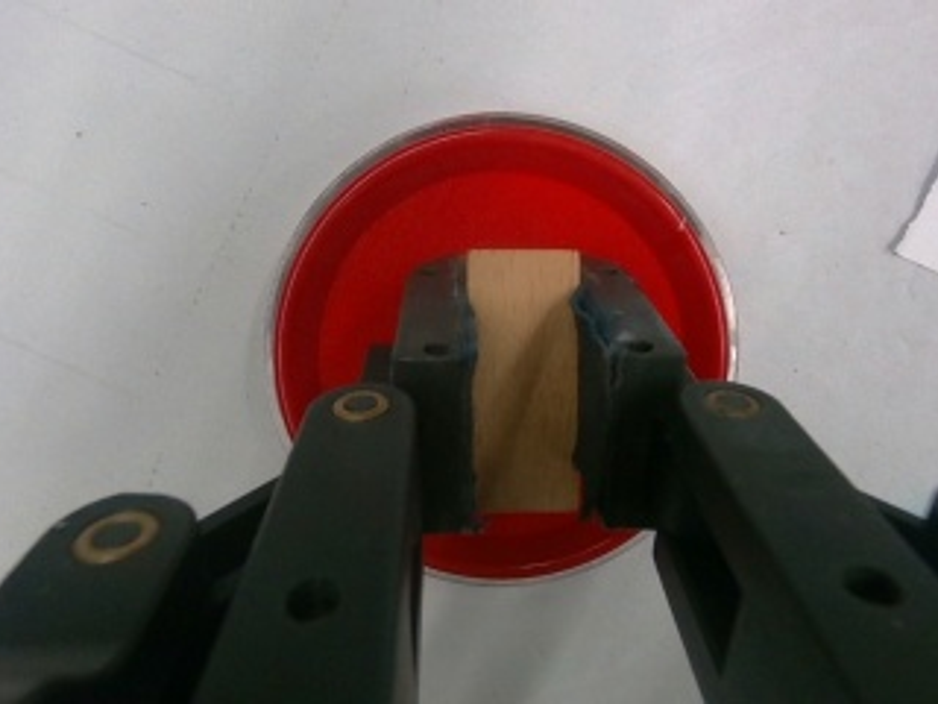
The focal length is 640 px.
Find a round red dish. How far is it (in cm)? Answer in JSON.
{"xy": [496, 183], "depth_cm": 10.5}
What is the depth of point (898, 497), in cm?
12.2
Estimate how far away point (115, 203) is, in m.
0.120
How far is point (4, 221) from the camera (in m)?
0.120
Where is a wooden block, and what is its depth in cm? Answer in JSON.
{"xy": [520, 280], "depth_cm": 9.2}
